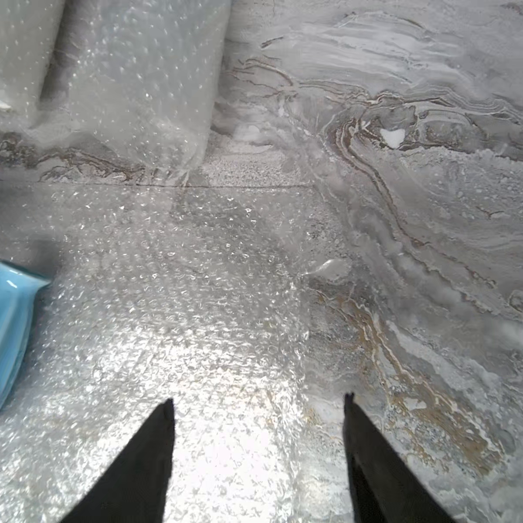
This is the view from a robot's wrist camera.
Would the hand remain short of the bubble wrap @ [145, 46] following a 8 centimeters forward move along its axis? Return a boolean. true
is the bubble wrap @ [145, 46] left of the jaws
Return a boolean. true
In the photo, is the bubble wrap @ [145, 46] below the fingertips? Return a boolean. false
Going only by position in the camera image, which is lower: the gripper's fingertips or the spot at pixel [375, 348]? the gripper's fingertips
